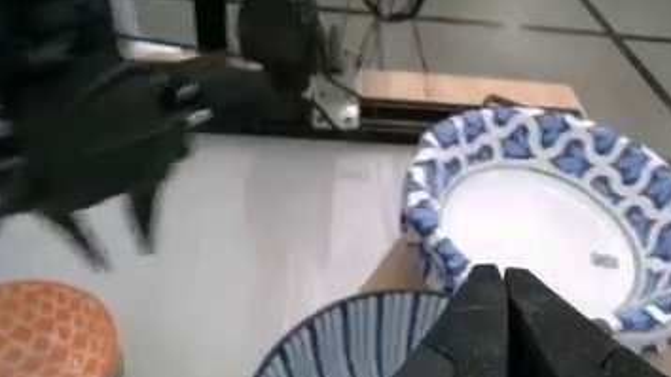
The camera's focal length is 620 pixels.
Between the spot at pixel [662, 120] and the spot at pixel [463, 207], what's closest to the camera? The spot at pixel [463, 207].
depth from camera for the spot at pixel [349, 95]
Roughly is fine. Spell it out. Seven hundred seventy-three millimetres.
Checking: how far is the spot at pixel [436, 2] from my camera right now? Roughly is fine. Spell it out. Three thousand four hundred eighty-five millimetres.
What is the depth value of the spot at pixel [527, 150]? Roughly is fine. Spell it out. Four hundred eleven millimetres.
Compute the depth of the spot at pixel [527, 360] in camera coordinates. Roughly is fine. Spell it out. Seventy-eight millimetres.
